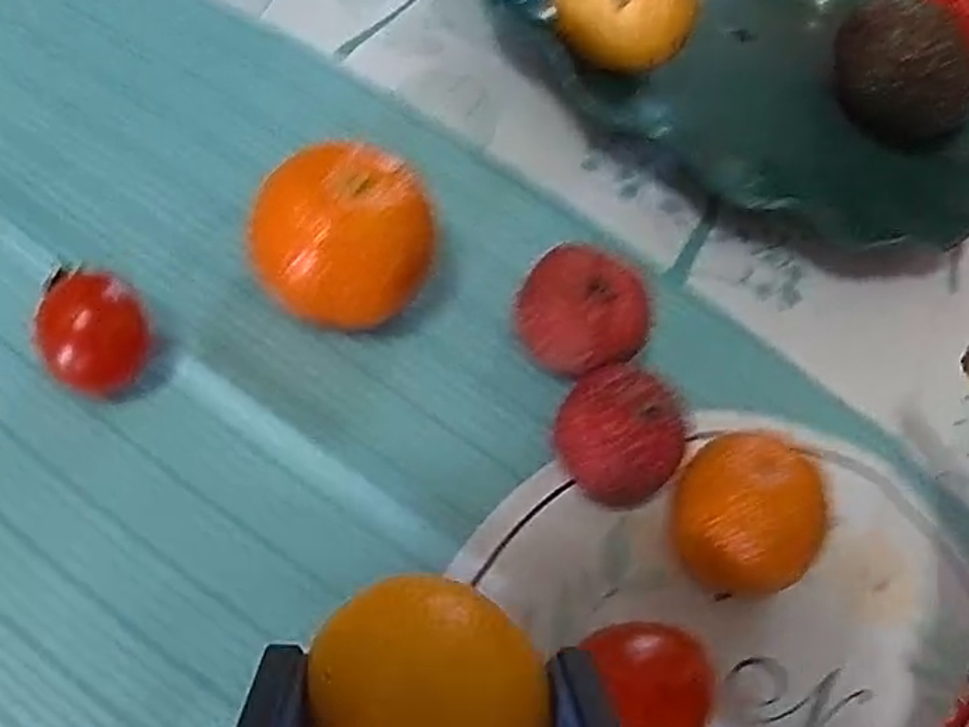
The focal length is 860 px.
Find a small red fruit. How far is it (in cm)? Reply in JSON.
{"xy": [579, 307], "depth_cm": 20.2}
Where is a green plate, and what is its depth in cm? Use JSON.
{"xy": [742, 111], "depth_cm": 28.0}
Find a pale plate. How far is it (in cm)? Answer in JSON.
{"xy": [843, 673], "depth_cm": 20.7}
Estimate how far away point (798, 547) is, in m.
0.19
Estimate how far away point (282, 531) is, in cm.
19.2
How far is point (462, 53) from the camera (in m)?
0.27
